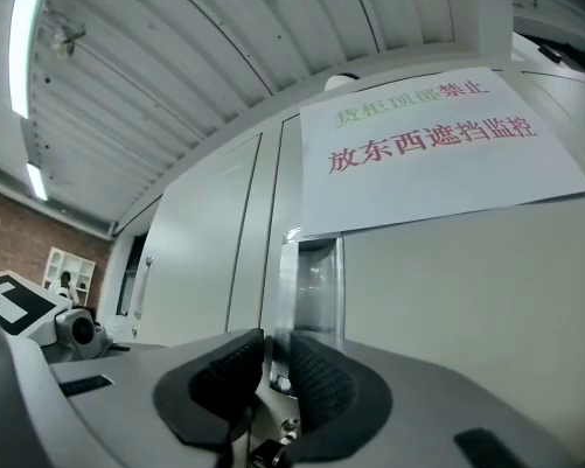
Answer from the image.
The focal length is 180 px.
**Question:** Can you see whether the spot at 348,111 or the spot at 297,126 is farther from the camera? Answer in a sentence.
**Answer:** From the camera's viewpoint, the farther of the spot at 348,111 and the spot at 297,126 is the spot at 297,126.

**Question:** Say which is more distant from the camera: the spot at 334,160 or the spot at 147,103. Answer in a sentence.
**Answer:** Seen from the camera, of the spot at 334,160 and the spot at 147,103 the further one is the spot at 147,103.

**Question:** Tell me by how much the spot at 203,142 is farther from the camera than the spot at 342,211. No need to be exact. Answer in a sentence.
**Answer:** From the camera, the spot at 203,142 is more distant than the spot at 342,211 by 128 centimetres.

